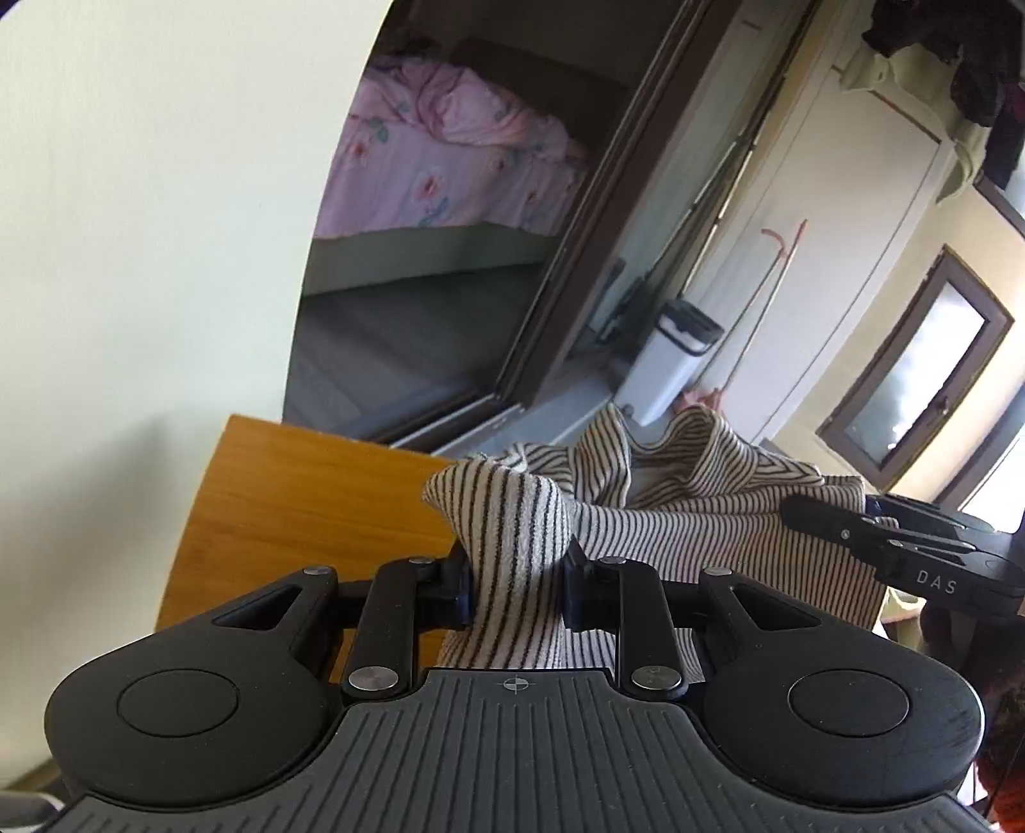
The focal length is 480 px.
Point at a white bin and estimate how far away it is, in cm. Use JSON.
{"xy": [685, 334], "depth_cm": 133.9}
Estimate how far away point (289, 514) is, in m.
0.21
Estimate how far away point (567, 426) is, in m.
1.32
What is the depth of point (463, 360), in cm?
131.9
